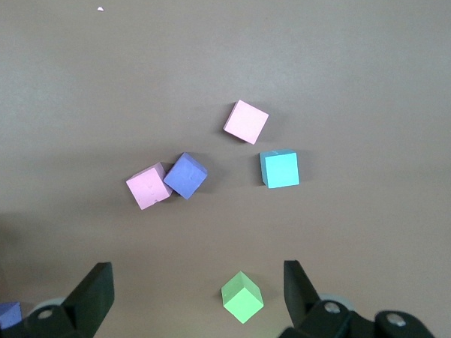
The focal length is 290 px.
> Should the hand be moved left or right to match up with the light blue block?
My answer: right.
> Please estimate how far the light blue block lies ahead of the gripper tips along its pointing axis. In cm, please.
About 37.3 cm.
